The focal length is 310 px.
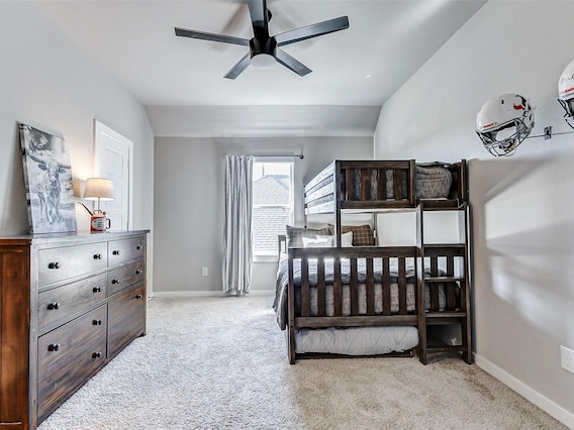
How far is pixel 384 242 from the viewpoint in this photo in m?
4.24

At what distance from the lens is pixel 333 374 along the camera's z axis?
2143 mm

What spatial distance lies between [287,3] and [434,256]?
7.08 ft

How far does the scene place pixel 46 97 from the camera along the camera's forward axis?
7.54 ft

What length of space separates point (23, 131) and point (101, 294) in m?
1.23

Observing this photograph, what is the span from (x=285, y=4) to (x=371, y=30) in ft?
2.48

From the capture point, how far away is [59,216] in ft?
7.60

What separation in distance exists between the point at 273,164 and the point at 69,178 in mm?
2708

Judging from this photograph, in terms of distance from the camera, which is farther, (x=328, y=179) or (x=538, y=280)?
(x=328, y=179)

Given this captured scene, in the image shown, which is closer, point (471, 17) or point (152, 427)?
point (152, 427)

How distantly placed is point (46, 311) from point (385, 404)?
77.0 inches

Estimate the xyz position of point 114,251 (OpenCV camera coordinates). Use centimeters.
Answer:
(-134, 29, 234)

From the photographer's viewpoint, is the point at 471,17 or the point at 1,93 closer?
the point at 1,93

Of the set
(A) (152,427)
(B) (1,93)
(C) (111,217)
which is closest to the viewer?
(A) (152,427)

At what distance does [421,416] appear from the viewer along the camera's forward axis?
66.6 inches

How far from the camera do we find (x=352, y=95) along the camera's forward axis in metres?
3.86

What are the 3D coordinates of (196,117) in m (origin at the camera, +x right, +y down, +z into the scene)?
(-1.27, -1.36, 4.24)

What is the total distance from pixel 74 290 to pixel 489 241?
9.12 ft

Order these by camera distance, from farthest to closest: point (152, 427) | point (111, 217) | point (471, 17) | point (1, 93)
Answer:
point (111, 217) → point (471, 17) → point (1, 93) → point (152, 427)

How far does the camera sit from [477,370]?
2227 mm

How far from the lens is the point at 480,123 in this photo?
6.00ft

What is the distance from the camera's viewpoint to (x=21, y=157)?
203 cm

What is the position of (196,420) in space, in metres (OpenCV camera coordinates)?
(-0.49, 1.10, 1.63)
